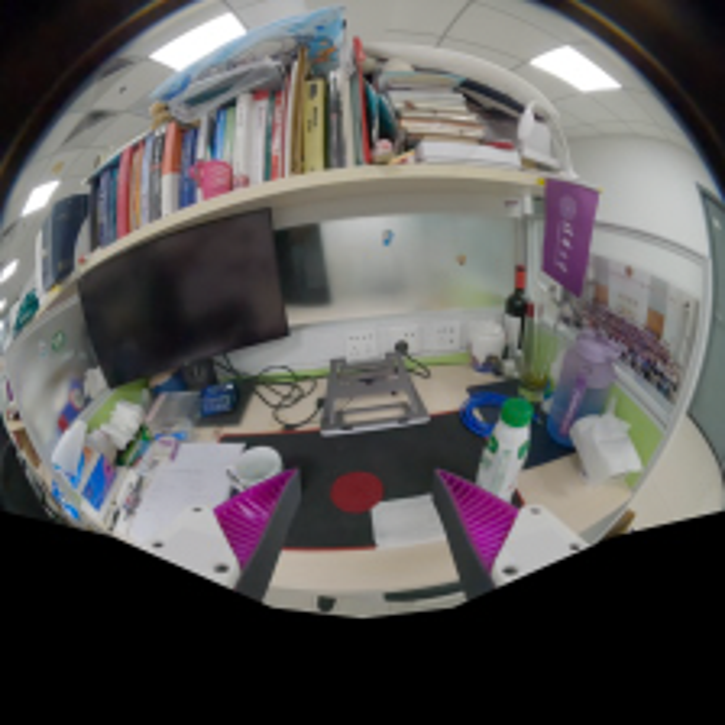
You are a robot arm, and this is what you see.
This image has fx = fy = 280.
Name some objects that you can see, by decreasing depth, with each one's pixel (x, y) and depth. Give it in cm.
dark wine bottle: [516, 305]; 66.0 cm
blue cable coil: [490, 399]; 61.3 cm
black monitor: [163, 302]; 52.6 cm
black desk mat: [406, 461]; 49.6 cm
pink mug: [215, 179]; 42.6 cm
purple water bottle: [587, 377]; 36.2 cm
purple pennant flag: [571, 208]; 32.0 cm
white bottle with green cap: [500, 464]; 30.4 cm

